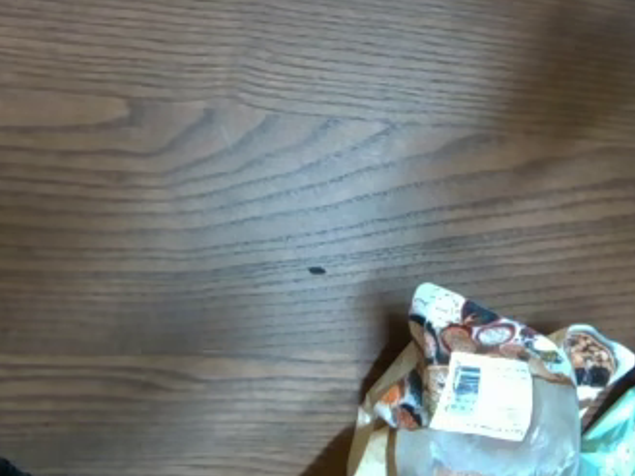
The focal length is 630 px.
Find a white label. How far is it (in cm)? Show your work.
Pixel: (484, 407)
Edge pixels: (478, 433), (490, 359)
Span in pixels = √((490 − 478)² + (433 − 359)²) = 75 px
Physical span ≈ 3.5 cm
Distance from the camera = focal length × physical span ÷ span in pixels = 630 × 3.5 ÷ 75 = 29.4 cm
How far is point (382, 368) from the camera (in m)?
0.333
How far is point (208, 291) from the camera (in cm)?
31.1
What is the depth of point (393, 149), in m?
0.329
